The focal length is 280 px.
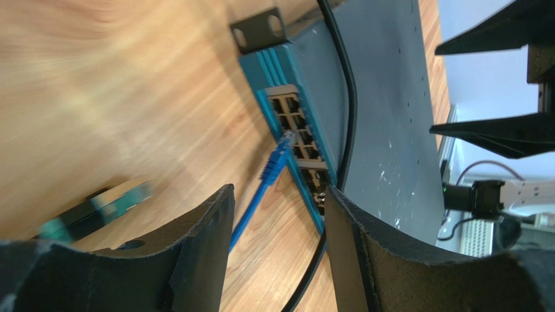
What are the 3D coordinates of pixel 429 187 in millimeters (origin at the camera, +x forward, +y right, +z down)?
(443, 234, 46)

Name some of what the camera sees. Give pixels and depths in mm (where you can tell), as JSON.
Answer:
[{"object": "black cable", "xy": [352, 92]}, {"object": "blue plug", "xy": [279, 153], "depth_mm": 202}]

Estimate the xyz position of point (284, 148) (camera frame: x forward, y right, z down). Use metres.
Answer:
(0.206, 0.002, -0.008)

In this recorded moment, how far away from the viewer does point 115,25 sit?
13.5 cm

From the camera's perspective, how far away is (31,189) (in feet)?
0.372

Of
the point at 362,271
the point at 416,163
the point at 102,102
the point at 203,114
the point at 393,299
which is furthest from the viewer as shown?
the point at 416,163

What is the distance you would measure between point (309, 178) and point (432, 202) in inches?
12.92

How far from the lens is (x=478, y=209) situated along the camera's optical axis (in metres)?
0.591

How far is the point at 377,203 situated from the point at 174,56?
0.225 meters

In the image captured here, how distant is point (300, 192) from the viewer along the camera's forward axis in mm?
253

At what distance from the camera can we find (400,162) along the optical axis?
332 millimetres

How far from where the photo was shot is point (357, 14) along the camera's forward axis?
0.763 feet

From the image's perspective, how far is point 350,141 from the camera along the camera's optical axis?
22.1cm

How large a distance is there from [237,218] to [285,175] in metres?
0.058

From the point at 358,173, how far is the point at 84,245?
20.0 cm

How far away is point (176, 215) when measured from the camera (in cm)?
16.3

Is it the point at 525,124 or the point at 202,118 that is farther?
the point at 525,124

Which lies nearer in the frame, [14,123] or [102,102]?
[14,123]
